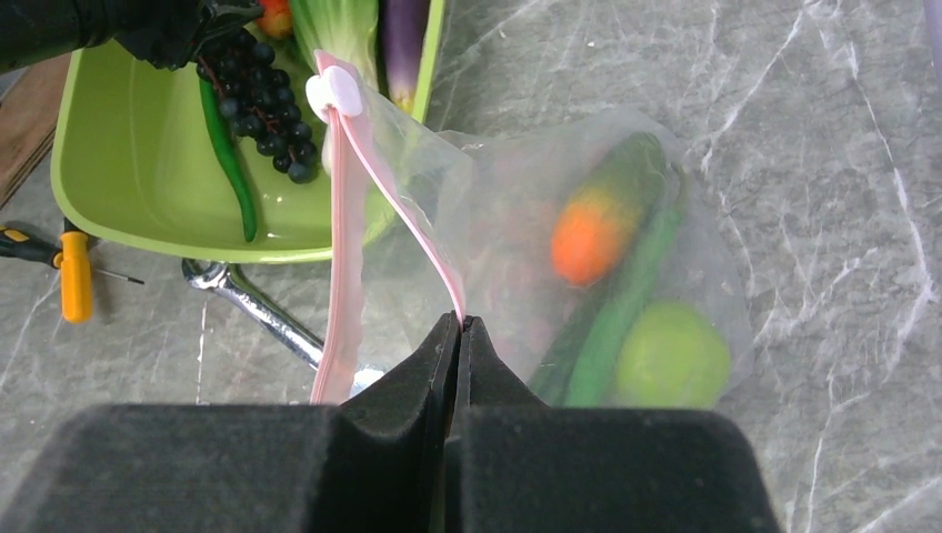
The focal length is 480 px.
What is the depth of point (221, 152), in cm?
41.2
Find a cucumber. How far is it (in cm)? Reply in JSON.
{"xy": [621, 311], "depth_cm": 37.0}
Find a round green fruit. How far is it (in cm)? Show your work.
Pixel: (673, 355)
Edge pixels: (619, 353), (729, 356)
Apparent size = sqrt((729 - 619)^2 + (356 - 353)^2) = 110 px
Actual size: about 8.1 cm
Depth = focal length * actual size / apparent size = 480 * 8.1 / 110 = 35.3 cm
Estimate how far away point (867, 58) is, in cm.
38.3
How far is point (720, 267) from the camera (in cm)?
36.8
